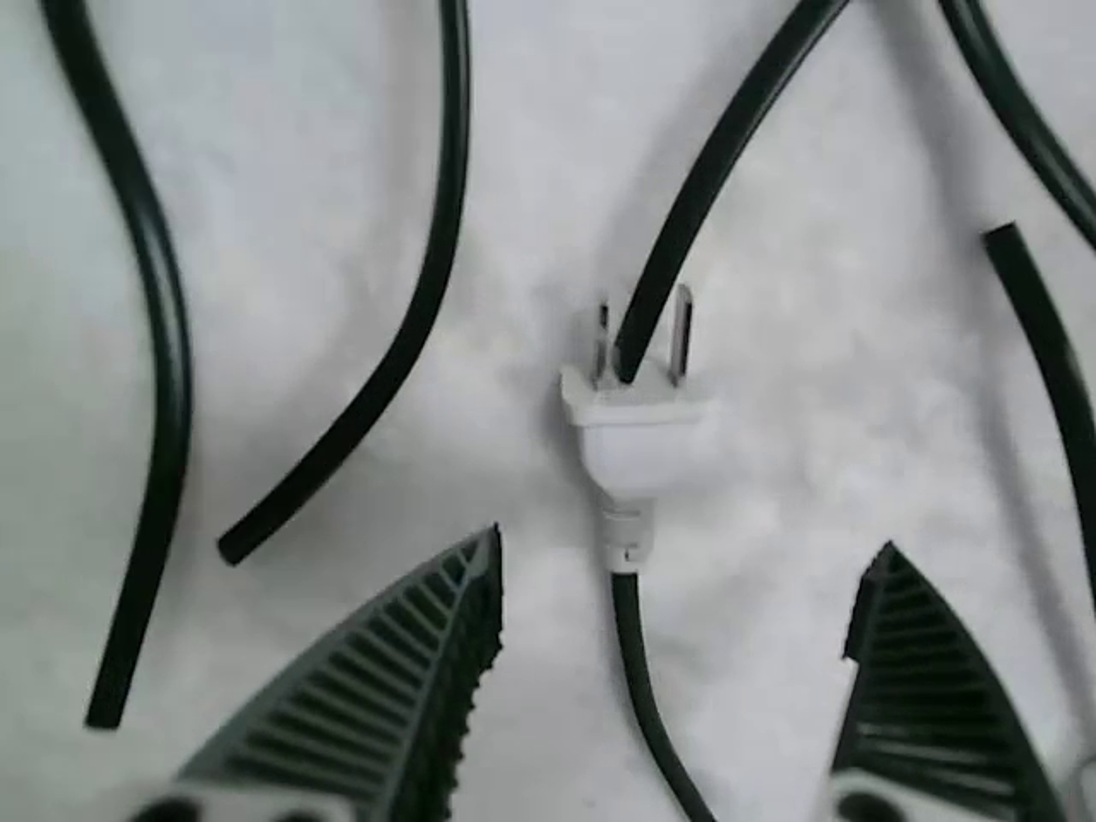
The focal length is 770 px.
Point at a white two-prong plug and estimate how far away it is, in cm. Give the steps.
Pixel: (641, 432)
Opposite edges: (579, 444), (701, 421)
Size in pixels = √((701 - 579)² + (444 - 421)²) = 124 px
Physical size ≈ 1.9 cm
Distance from the camera = focal length × physical size / size in pixels = 770 × 1.9 / 124 = 11.8 cm
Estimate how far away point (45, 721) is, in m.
0.153
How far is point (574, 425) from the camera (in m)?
0.123
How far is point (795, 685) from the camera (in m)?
0.163
